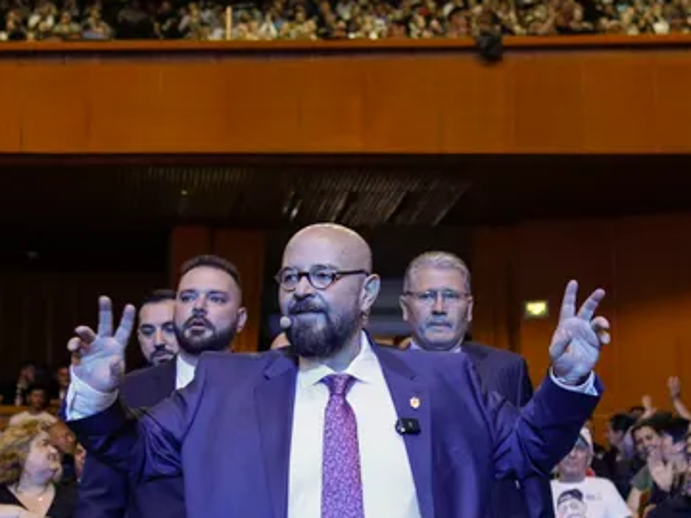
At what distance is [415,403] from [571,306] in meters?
0.32

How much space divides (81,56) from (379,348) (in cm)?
887

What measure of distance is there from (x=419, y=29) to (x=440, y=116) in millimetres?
1031

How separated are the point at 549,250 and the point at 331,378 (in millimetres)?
11648

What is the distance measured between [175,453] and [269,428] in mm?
207

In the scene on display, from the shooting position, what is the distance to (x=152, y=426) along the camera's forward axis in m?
2.52

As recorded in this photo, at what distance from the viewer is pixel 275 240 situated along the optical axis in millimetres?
14274

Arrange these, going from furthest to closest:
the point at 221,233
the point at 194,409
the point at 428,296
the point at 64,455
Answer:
the point at 221,233
the point at 64,455
the point at 428,296
the point at 194,409

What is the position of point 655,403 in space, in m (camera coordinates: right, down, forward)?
(2.93, 1.38, 13.49)

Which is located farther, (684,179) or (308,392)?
(684,179)

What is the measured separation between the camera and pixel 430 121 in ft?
36.3

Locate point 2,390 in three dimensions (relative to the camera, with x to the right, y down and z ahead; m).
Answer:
(-3.68, 1.41, 14.99)

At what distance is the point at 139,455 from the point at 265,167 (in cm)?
892

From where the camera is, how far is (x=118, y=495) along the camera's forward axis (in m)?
3.13

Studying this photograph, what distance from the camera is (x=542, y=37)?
442 inches

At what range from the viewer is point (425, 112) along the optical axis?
1106cm

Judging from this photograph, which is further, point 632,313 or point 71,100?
point 632,313

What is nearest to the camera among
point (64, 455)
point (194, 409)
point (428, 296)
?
point (194, 409)

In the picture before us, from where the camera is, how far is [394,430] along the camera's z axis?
2.45 metres

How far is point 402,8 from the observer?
12.6 metres

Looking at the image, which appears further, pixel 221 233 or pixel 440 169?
pixel 221 233

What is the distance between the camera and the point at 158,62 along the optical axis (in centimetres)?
1105

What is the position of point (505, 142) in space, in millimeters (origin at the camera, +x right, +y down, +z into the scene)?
(1227, -885, 11062)
